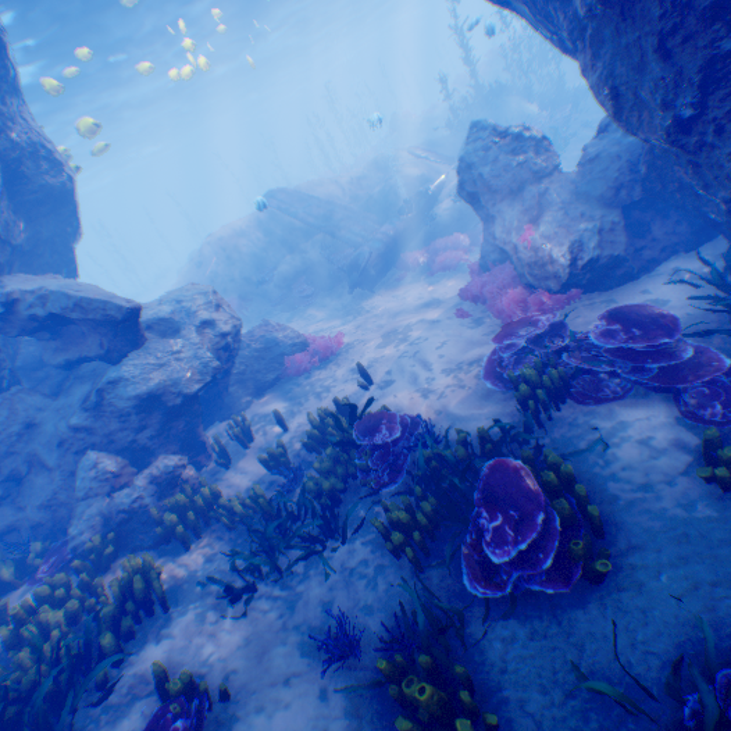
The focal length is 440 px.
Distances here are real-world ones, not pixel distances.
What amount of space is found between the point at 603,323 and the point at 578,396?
1158mm

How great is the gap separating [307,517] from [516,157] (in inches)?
340

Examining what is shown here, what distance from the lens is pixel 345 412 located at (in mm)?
9359

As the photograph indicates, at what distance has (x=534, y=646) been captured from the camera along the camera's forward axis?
455 centimetres

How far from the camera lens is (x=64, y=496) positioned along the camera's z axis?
8.95 meters

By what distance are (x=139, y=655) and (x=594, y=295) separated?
9568 millimetres

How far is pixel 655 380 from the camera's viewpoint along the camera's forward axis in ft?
19.8

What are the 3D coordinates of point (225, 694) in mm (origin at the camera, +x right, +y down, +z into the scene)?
(-1544, 3620, 5147)

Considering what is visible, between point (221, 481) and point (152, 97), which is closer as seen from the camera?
point (221, 481)

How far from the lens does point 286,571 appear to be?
6.79 meters

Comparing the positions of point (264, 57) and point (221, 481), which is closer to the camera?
point (221, 481)

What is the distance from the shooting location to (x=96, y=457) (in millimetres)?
8407

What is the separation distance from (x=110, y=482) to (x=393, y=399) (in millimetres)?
5545

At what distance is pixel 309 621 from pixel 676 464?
4886 millimetres

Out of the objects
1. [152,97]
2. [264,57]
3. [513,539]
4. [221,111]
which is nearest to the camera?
[513,539]

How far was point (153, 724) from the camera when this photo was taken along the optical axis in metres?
4.77

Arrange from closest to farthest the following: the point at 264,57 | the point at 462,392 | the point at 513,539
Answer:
the point at 513,539 < the point at 462,392 < the point at 264,57

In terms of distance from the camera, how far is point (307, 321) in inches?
678

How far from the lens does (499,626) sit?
4850 mm

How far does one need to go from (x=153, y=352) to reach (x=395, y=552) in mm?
6503

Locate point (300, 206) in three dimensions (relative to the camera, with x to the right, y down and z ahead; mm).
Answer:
(-2925, -7270, 19832)

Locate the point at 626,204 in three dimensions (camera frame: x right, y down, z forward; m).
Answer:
(5.18, -3.21, 8.64)

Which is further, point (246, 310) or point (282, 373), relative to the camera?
point (246, 310)
